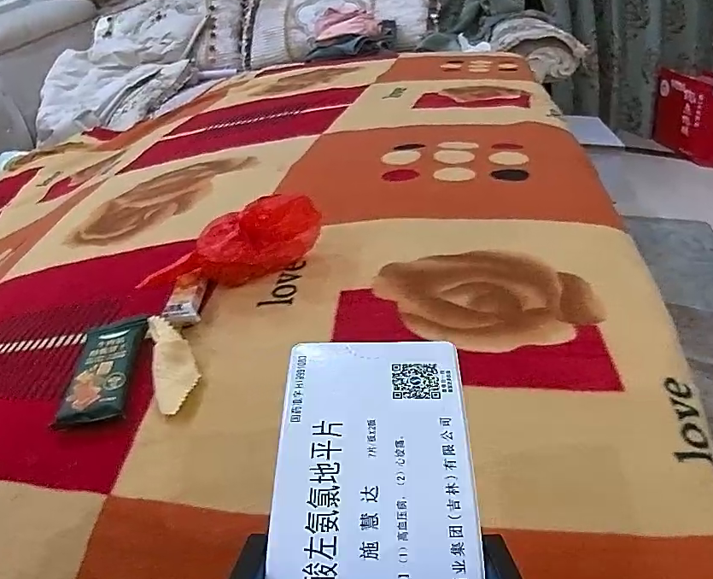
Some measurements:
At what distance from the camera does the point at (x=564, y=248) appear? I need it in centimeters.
36 cm.
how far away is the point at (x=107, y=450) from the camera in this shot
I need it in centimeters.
About 26 cm from the camera.
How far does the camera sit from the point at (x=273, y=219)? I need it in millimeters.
I'd estimate 353 mm.
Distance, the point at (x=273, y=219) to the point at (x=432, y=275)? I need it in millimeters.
About 112 mm, straight-line.
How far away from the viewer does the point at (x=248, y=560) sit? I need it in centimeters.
The point at (x=248, y=560) sits about 10 cm away.
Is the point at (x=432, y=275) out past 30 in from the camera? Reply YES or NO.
NO.
